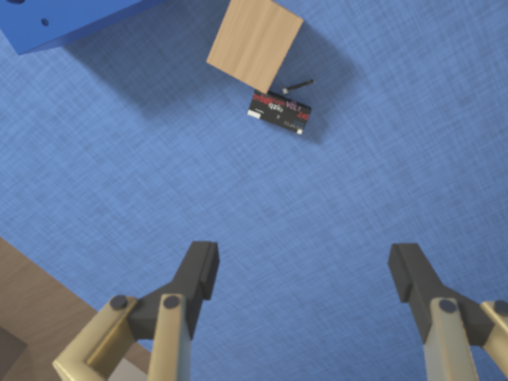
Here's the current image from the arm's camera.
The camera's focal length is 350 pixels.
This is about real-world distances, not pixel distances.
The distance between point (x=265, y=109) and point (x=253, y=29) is 3.1 inches.
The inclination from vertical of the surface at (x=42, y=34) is 90°.
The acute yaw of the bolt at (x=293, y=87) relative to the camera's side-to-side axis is 20°.
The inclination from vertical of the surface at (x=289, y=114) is 90°.
